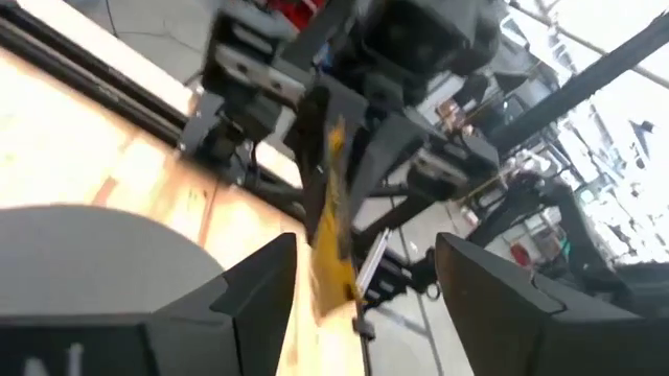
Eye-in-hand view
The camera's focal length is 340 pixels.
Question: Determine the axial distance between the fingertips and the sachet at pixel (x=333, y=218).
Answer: 20 mm.

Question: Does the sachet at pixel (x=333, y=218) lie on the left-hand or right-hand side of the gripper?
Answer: Left.

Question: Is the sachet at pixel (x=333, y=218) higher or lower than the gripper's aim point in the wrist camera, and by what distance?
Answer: Up: 2 mm.

